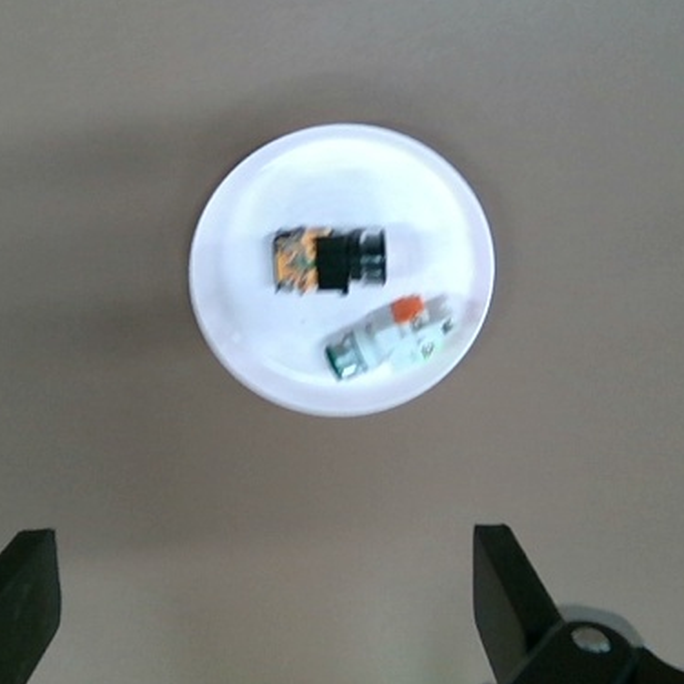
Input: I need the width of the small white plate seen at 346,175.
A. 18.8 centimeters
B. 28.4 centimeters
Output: A
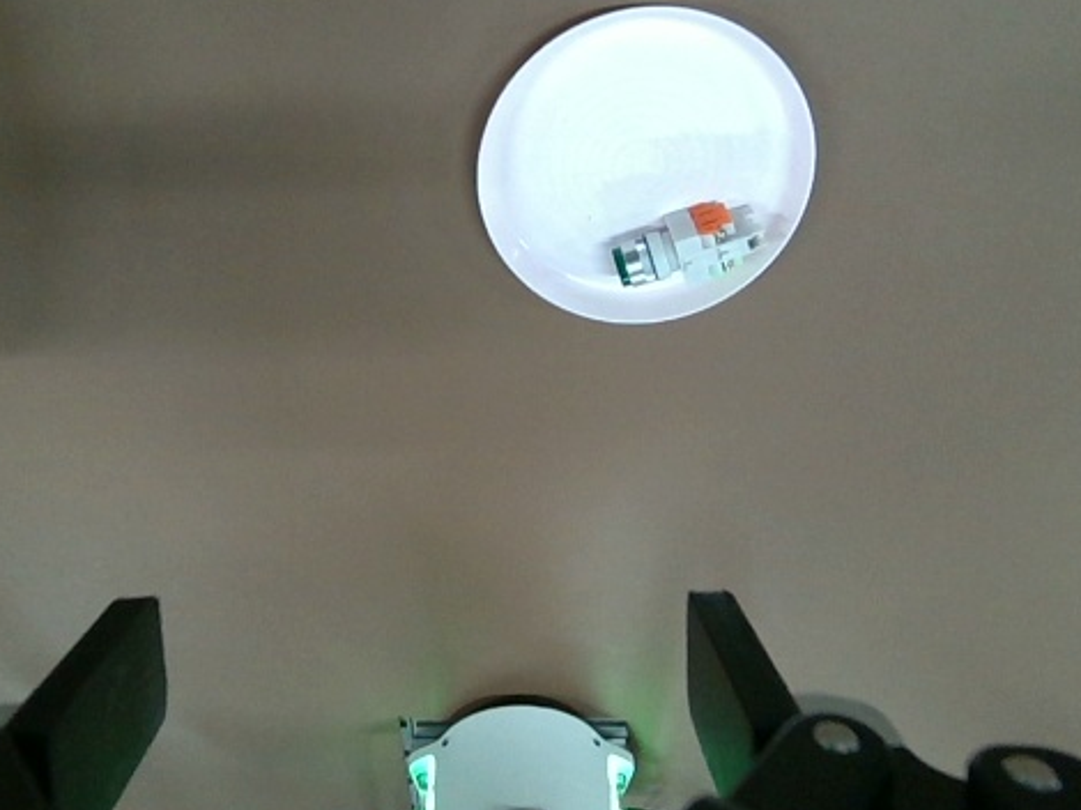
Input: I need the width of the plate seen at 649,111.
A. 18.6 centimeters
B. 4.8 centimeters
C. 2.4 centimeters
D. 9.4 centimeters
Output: A
